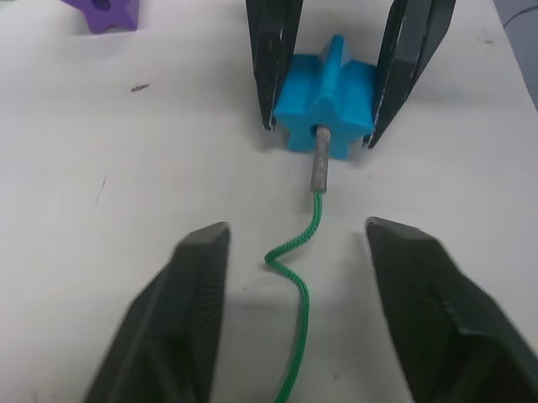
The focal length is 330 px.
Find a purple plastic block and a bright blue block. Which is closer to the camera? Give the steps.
Purple plastic block: at (103, 14), depth ≈ 15.1 cm
Bright blue block: at (328, 90), depth ≈ 9.9 cm
Depths: 9.9 < 15.1
Closer: bright blue block
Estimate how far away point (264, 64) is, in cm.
10.5
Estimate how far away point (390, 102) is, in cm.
10.3
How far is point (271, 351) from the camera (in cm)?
9.2
